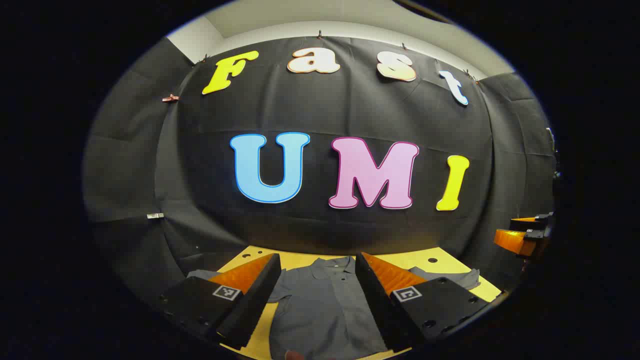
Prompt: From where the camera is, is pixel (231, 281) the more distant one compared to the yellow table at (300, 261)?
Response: nope

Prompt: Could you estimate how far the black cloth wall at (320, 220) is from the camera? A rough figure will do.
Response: 26 inches

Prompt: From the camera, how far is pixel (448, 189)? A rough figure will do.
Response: 23 inches

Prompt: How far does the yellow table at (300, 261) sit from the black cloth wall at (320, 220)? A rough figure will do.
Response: 10 inches

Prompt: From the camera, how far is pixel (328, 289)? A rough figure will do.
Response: 18 inches

